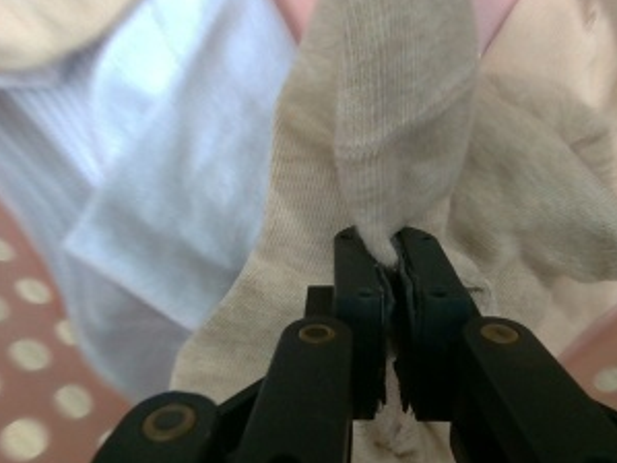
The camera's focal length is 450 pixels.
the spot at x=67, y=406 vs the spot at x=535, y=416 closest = spot at x=535, y=416
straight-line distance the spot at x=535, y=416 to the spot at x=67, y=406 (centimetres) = 10.3
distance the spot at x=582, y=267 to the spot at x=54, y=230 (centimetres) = 14.1
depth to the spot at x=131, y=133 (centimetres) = 11.3
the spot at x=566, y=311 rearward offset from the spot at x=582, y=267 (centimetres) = 3.9
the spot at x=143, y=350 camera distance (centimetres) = 12.9
